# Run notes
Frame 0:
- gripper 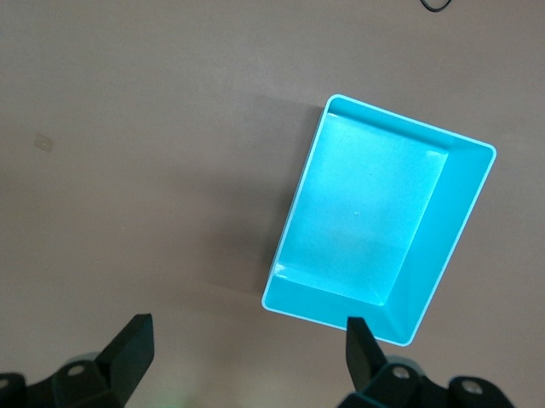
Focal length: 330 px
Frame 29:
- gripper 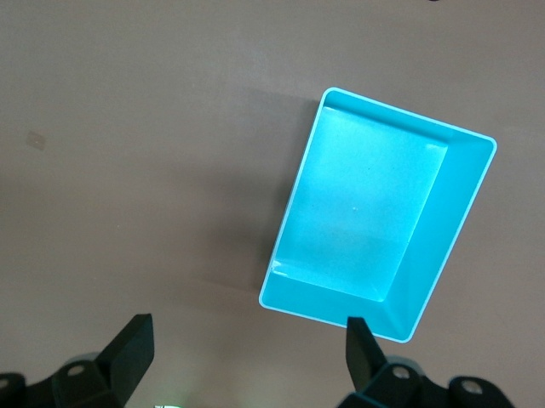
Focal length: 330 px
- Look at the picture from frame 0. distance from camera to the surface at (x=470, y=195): 47.0 cm.
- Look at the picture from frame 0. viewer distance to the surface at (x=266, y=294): 51.8 cm.
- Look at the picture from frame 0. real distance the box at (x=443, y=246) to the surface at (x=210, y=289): 39.1 cm.
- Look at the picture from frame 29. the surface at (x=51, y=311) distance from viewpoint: 59.5 cm.
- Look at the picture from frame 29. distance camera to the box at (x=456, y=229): 46.4 cm.
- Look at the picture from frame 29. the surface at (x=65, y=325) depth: 60.2 cm.
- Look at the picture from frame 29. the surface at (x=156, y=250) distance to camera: 56.8 cm.
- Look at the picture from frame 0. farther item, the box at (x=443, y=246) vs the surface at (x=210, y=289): The surface at (x=210, y=289).
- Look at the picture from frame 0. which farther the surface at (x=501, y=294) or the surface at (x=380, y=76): The surface at (x=501, y=294).
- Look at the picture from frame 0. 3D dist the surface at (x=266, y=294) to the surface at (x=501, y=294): 43.9 cm.
